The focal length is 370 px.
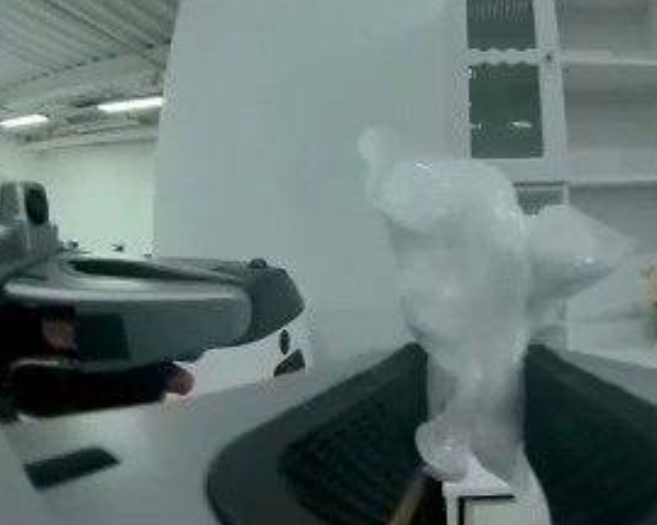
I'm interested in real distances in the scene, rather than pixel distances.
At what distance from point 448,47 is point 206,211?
1020 mm

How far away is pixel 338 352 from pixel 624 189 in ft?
3.529

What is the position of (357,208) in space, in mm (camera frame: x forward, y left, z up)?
(1200, -89, 170)

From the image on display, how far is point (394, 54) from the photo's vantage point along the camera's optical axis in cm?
110.0

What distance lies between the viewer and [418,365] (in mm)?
107

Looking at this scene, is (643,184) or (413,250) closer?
(413,250)

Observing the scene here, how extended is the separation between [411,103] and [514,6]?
0.460 m

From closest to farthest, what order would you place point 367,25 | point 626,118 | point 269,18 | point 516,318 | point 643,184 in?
1. point 516,318
2. point 643,184
3. point 626,118
4. point 367,25
5. point 269,18

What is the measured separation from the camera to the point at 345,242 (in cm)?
122.7

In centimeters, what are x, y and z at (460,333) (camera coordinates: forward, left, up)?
(10.3, -3.6, -2.1)

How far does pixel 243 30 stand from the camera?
130.8cm

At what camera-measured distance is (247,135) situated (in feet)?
4.345

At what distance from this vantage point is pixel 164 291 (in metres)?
0.158

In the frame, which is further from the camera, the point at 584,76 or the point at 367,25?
the point at 367,25

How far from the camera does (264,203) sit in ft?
4.329

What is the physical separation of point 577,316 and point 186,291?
1.160 meters

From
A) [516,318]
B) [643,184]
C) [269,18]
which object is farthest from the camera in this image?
[269,18]

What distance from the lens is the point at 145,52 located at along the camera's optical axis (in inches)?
108.79

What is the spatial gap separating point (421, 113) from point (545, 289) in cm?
112.7

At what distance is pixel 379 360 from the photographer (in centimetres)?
10.8

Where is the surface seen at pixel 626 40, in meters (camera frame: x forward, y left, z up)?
(0.774, -0.933, 0.710)

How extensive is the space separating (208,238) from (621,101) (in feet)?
4.962

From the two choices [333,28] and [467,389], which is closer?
[467,389]
